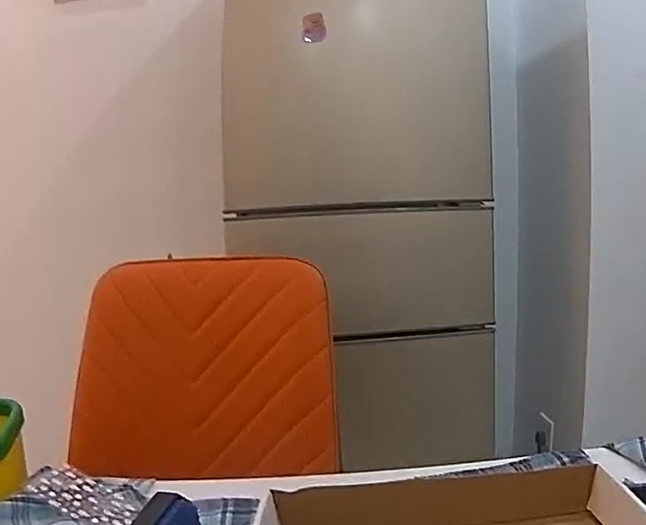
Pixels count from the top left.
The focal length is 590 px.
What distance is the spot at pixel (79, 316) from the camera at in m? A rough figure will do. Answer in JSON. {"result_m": 1.6}
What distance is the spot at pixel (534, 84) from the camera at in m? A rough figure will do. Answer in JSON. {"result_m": 1.5}
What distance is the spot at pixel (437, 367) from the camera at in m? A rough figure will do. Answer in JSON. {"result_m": 1.1}
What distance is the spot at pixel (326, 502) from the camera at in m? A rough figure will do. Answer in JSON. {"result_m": 0.4}
